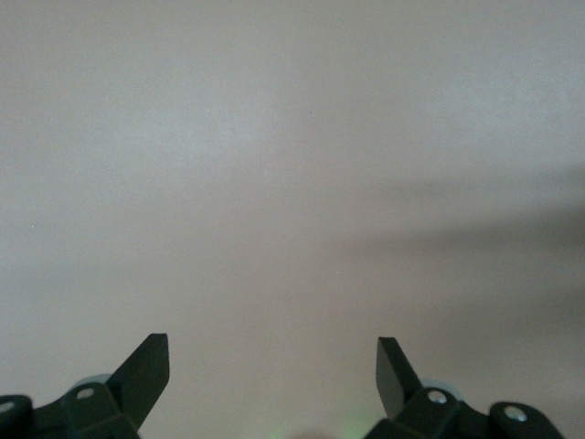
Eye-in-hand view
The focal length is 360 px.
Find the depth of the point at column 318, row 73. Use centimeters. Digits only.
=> 55.1
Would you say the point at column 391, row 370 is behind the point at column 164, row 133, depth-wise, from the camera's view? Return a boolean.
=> false
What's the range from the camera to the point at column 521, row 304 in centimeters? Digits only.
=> 60.6
